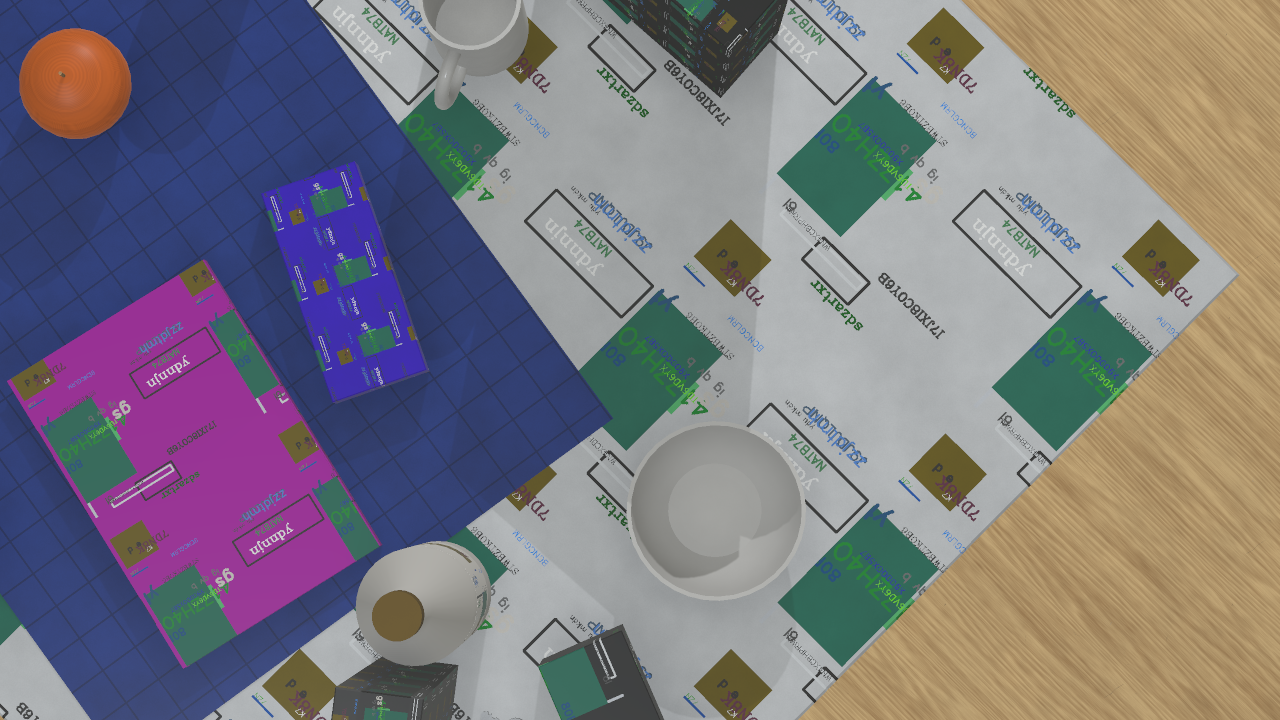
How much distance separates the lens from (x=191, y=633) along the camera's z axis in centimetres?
177.5

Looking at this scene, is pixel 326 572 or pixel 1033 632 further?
pixel 1033 632

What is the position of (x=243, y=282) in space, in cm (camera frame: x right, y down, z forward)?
(-28.7, -5.6, 180.0)

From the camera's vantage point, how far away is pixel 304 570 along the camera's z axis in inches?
69.94

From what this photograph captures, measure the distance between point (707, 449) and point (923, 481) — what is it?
0.519ft

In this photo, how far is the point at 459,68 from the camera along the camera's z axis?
5.826ft

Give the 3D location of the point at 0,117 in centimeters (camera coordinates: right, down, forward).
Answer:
(-46.4, -17.6, 180.6)

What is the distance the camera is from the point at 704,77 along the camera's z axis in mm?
1780

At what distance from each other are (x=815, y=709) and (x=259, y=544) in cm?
95.2

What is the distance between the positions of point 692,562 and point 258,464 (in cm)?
31.8

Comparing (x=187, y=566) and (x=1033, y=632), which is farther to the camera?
(x=1033, y=632)

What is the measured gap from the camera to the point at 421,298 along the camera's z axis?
5.902ft

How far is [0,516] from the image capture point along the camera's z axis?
5.878 ft

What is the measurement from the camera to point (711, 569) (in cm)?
177.8

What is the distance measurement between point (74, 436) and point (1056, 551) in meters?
1.173

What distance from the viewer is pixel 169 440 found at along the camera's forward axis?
1.781m

